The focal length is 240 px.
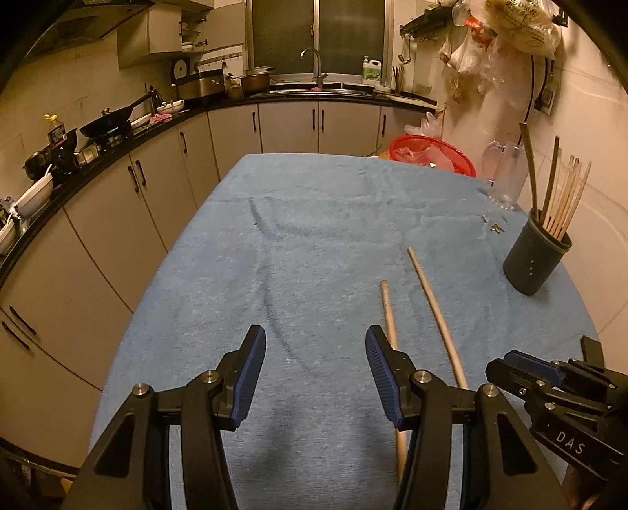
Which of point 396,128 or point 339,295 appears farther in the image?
point 396,128

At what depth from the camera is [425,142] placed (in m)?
0.79

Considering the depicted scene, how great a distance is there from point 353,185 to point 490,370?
36.7 centimetres

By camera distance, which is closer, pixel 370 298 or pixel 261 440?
pixel 261 440

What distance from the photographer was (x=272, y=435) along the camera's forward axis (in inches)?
5.85

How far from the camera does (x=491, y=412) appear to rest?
52 millimetres

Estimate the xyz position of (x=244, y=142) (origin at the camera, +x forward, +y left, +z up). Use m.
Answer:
(1.370, 0.447, 0.828)

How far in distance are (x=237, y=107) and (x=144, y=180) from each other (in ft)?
2.49

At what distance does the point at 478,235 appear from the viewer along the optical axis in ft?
1.07

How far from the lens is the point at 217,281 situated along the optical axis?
25.2 centimetres

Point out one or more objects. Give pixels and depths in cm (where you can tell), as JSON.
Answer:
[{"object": "holder", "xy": [535, 257]}, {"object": "blue cloth", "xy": [314, 219], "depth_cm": 33.4}]

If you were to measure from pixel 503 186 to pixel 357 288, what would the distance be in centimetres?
44.8

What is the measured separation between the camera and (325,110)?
118.6 centimetres

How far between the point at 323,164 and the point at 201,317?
0.40 metres

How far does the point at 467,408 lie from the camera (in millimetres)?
61

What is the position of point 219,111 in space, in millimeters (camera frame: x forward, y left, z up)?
(1200, 591, 1000)

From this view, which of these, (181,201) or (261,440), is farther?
(181,201)

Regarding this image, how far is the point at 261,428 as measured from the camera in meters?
0.15
